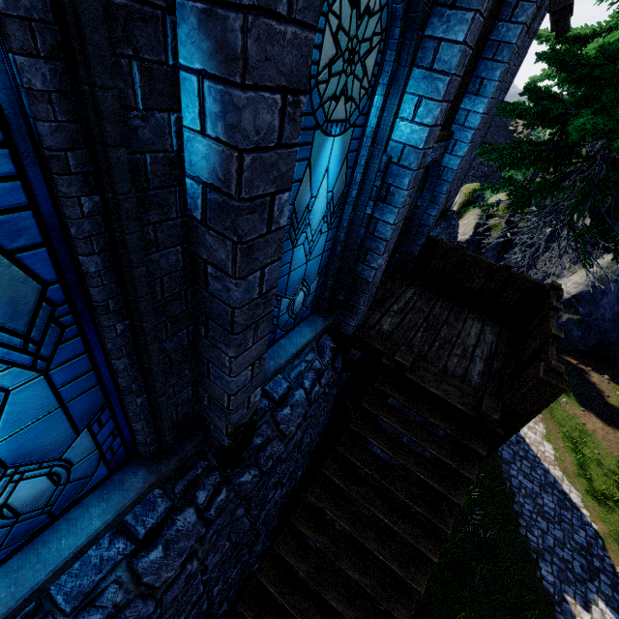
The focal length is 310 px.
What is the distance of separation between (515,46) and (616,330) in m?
22.4

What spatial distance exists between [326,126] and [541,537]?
51.0 feet

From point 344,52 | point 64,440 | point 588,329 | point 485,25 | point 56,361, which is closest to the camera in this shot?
point 56,361

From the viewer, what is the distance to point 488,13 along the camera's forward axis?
4273mm

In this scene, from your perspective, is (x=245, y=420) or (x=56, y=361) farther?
(x=245, y=420)

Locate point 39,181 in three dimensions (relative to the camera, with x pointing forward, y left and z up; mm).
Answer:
(1270, 1109, 526)

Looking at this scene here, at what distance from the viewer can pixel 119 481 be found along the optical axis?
266cm

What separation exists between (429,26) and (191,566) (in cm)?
627

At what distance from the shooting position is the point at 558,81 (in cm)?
1157

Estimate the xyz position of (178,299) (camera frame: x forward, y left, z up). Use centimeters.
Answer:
(216, 91, 7)

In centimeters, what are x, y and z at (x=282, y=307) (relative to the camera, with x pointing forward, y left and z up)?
(381, 33, 3)

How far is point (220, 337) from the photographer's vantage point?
7.56ft

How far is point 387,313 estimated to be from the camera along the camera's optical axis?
6.41 meters

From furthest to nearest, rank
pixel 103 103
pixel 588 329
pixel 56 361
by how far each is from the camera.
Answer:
pixel 588 329, pixel 56 361, pixel 103 103

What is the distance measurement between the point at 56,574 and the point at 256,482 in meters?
2.21

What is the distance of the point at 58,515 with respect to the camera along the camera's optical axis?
2340 millimetres

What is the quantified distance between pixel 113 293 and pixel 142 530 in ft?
8.64

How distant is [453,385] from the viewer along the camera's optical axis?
509 centimetres

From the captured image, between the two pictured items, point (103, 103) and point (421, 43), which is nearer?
point (103, 103)

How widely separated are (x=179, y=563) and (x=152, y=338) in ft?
8.84

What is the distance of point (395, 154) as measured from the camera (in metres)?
3.86

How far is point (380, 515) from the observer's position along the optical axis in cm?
427
